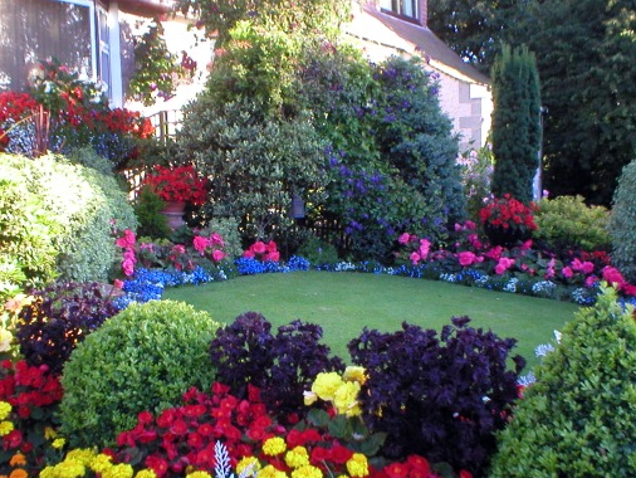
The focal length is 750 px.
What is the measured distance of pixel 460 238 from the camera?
34.5 feet

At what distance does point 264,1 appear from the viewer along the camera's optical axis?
1076 cm

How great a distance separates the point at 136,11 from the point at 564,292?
8.79 meters

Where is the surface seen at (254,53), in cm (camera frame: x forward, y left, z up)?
(973, 82, 238)

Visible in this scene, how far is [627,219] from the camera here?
8.67m

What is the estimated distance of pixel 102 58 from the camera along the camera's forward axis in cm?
1205

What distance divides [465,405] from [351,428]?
52cm

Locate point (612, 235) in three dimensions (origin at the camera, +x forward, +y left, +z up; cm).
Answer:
(901, -347, 3)

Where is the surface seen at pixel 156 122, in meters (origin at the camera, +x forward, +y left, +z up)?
(13.16, 2.83, 2.04)

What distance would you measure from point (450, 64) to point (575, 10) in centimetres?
399

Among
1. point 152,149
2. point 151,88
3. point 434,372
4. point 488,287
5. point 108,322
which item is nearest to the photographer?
point 434,372

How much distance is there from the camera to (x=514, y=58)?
48.9 feet

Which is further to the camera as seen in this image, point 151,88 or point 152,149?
point 151,88

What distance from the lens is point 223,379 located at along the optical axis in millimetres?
3558

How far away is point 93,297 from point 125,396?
1.15 m

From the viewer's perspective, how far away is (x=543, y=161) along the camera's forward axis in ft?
78.6

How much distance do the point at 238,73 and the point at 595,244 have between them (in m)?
5.22

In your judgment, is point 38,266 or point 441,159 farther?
point 441,159

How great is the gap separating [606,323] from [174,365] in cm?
191

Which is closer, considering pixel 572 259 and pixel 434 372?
pixel 434 372

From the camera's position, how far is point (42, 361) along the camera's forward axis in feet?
13.1

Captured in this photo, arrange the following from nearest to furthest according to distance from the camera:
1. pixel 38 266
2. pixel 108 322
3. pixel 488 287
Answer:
1. pixel 108 322
2. pixel 38 266
3. pixel 488 287

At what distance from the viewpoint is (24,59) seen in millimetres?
10919
